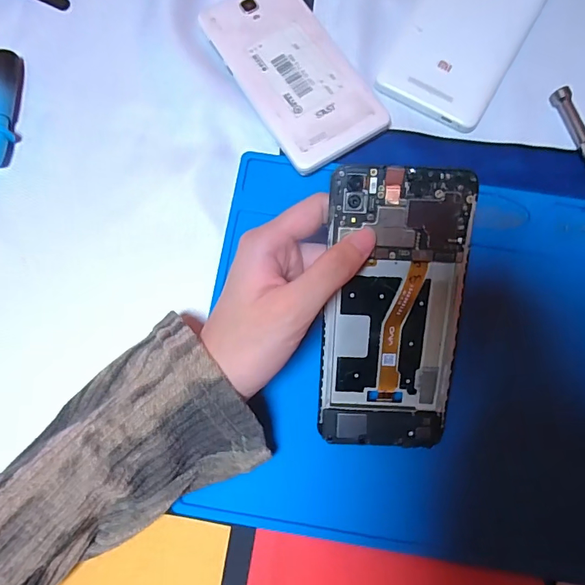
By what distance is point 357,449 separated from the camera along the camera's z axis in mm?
261

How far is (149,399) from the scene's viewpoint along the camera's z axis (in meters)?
0.203

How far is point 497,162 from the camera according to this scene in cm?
29.5

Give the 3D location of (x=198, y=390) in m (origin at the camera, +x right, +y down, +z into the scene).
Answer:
(-0.045, 0.047, 0.202)

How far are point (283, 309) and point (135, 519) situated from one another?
141 millimetres

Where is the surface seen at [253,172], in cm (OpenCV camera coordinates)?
(-2.5, -7.9, 28.9)

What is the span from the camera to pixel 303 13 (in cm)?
30.8

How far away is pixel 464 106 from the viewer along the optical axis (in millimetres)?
293

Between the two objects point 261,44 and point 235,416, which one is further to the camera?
point 261,44

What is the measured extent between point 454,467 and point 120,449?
7.54 inches

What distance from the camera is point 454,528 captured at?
24.6 cm

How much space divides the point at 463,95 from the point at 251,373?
23.5 cm

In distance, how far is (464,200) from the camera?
20.9cm

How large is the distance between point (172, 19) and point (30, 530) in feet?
1.069

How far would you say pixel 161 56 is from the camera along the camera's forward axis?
0.308 meters

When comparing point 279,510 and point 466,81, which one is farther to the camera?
point 466,81

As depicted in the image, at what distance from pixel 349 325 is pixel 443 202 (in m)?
0.078

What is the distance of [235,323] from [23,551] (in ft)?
0.481

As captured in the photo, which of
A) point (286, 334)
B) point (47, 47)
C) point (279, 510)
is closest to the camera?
point (286, 334)

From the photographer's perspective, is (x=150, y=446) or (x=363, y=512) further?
(x=363, y=512)

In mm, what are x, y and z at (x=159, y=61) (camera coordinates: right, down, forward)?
(-92, -160, 308)

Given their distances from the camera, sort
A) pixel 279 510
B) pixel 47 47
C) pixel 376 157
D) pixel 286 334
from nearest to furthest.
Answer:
pixel 286 334 < pixel 279 510 < pixel 376 157 < pixel 47 47

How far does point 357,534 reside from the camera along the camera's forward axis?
0.246 metres
